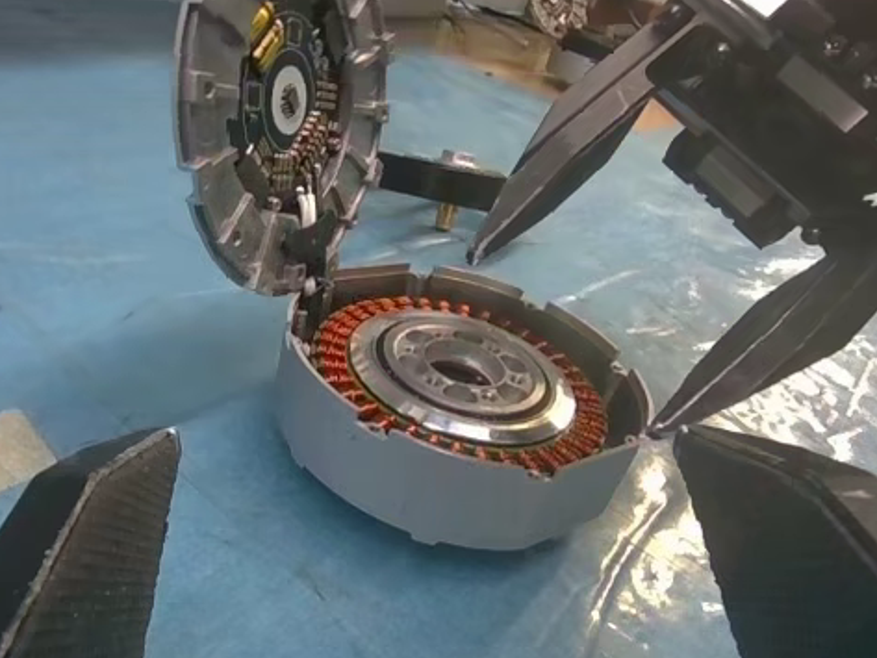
The true width of the round silver motor housing at (431, 492) is 8.4 cm.
The estimated distance from the round silver motor housing at (431, 492) to the lid at (282, 50) is 10.0 cm.
